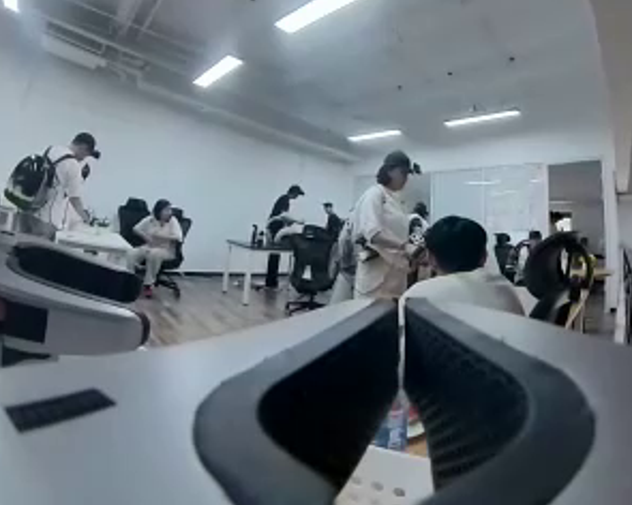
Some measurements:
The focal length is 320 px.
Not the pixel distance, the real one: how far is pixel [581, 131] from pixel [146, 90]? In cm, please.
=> I'd say 694cm.
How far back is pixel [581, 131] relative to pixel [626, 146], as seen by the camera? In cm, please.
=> Roughly 120cm.
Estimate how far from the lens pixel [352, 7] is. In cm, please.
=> 300cm, roughly.
